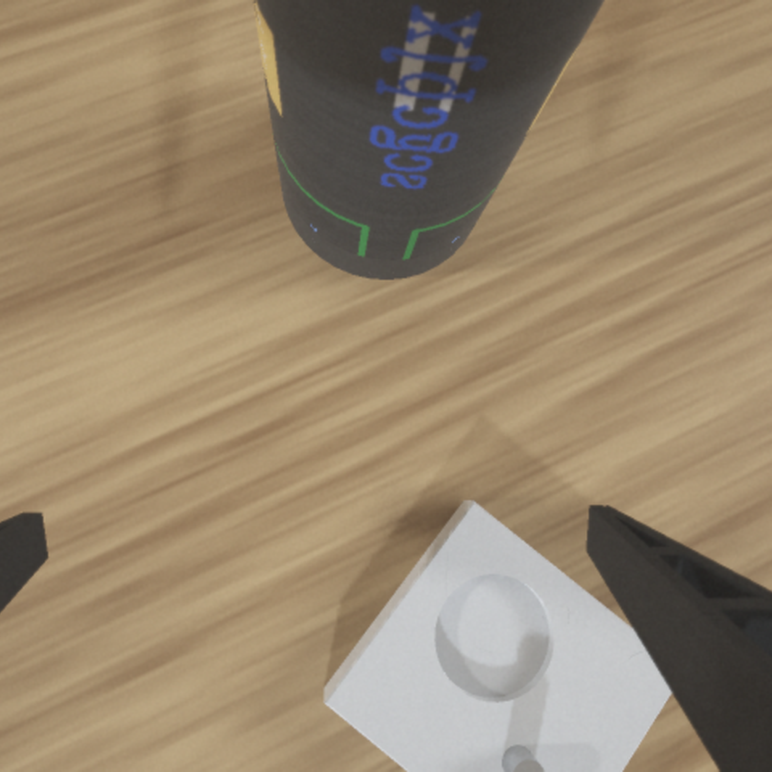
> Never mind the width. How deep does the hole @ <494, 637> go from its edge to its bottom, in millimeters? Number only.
3
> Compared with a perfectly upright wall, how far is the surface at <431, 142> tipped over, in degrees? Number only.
0
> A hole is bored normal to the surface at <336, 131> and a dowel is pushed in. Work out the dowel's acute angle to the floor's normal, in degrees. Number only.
90
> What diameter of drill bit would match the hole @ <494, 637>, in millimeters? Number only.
28
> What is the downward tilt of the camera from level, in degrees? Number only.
79
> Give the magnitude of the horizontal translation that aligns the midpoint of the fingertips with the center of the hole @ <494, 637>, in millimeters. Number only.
49
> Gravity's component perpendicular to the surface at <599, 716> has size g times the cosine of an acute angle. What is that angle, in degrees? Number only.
0
